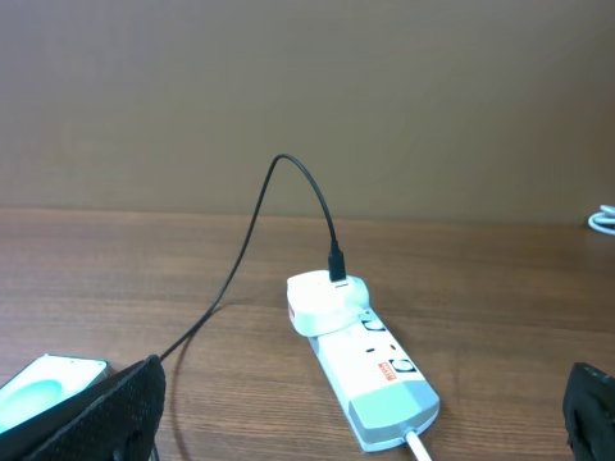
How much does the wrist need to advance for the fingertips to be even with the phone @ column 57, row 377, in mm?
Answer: approx. 176 millimetres
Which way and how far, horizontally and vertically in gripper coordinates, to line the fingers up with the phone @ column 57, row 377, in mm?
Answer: 247 millimetres to the left, 172 millimetres down
